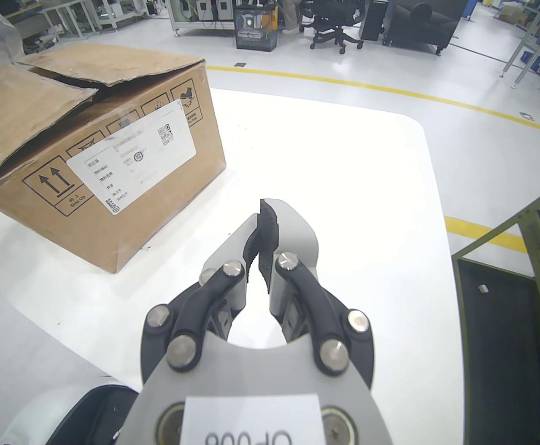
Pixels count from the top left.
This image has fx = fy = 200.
The white label at (120,167) width? Round it.
7 cm
Whats the length of the white label at (120,167)
Round it.
13 cm
How far away does the white label at (120,167) sit from the point where this was shot? Round it.
21 cm
How far is the box at (111,139) from where the picture was taken? Round it.
19 cm
